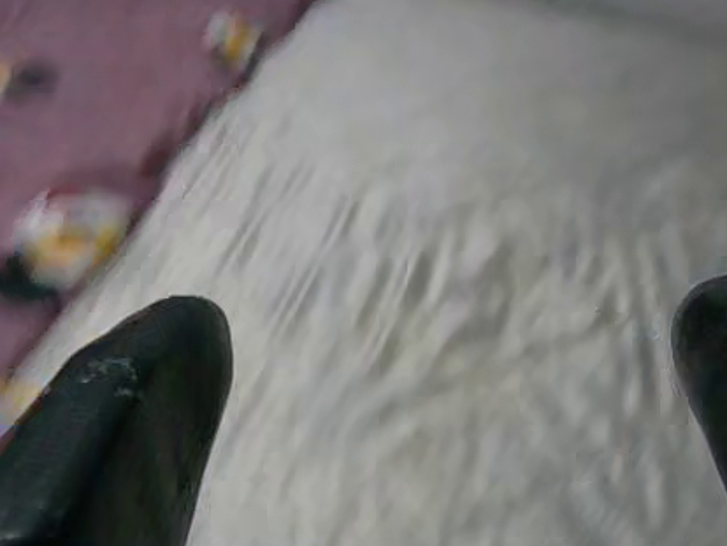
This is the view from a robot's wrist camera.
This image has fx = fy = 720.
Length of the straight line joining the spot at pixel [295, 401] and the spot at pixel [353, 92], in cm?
51.9 cm
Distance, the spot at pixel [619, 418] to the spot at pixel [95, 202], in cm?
45.2 cm
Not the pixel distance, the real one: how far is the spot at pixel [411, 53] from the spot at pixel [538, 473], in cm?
72.1 cm
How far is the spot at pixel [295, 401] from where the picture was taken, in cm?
48.0 cm
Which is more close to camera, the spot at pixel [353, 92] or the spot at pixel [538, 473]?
the spot at pixel [538, 473]
